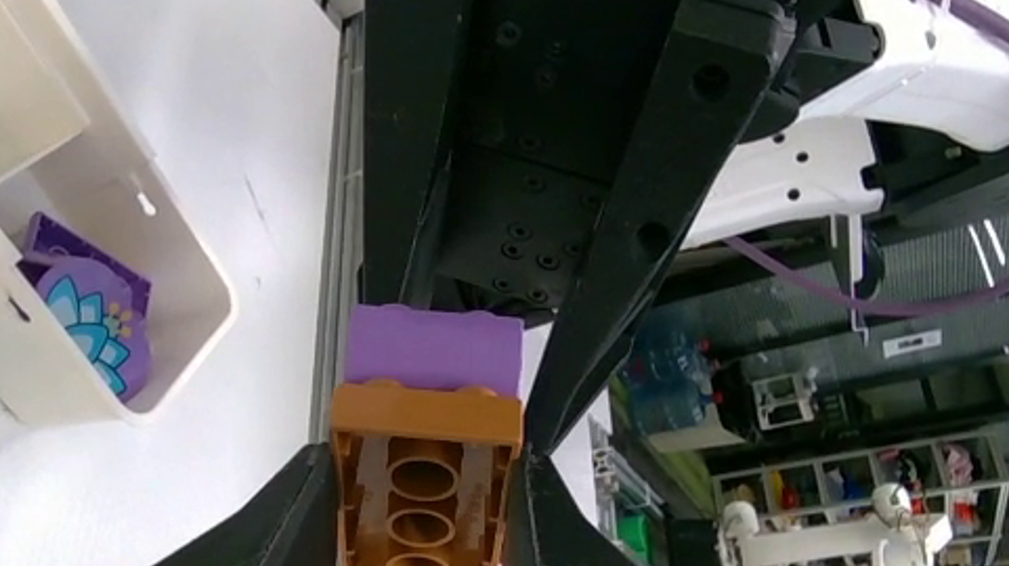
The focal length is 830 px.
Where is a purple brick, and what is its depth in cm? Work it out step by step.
Location: (445, 351)
Endpoints: (350, 341), (521, 356)
Span in the image = sqrt((521 - 350)^2 + (356 - 341)^2) = 172 px
Actual span: about 3.1 cm
Distance from the camera = focal length * actual span / span in the image = 830 * 3.1 / 172 = 15.0 cm
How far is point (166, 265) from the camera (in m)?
0.376
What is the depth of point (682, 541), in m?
1.175
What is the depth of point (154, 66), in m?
0.459
